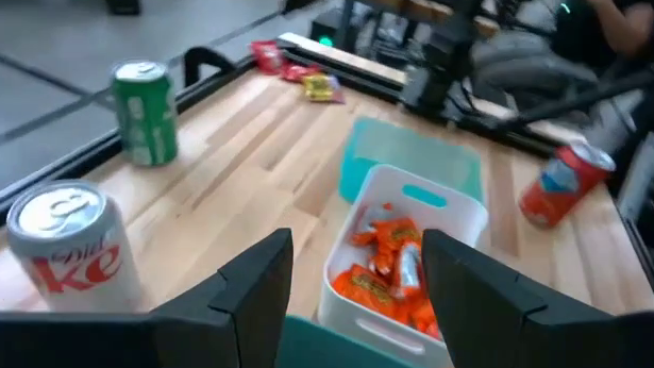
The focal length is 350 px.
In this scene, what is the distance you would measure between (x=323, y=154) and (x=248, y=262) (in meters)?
0.467

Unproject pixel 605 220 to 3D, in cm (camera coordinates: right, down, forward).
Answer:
(46.1, 6.1, 56.0)

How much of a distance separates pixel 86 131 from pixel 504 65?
7.391ft

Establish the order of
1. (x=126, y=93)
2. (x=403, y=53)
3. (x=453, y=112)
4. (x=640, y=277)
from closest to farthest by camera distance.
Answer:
(x=126, y=93) < (x=640, y=277) < (x=453, y=112) < (x=403, y=53)

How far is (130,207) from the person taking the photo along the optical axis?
0.393m

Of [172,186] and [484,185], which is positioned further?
[484,185]

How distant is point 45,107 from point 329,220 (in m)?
2.102

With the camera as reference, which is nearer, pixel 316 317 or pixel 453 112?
pixel 316 317

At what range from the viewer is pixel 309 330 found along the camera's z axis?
252mm

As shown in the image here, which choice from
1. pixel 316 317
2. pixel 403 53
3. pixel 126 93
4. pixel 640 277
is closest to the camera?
pixel 316 317

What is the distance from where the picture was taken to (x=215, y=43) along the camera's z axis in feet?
9.453

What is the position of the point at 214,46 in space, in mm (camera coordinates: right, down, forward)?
(-927, -1133, 2839)

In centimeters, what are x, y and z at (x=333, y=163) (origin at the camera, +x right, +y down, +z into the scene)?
(1.0, -3.2, 53.0)

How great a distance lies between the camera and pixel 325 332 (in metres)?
0.249

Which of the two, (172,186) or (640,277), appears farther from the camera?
(640,277)

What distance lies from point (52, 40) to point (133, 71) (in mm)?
2763

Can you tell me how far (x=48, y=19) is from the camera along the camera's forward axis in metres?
2.599

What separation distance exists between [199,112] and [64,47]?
253.9 centimetres

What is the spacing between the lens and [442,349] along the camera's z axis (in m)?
0.257

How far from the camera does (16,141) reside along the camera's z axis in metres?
1.604

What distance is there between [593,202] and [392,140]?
385mm

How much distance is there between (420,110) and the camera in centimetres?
69.0

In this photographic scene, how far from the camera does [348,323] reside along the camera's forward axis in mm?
290
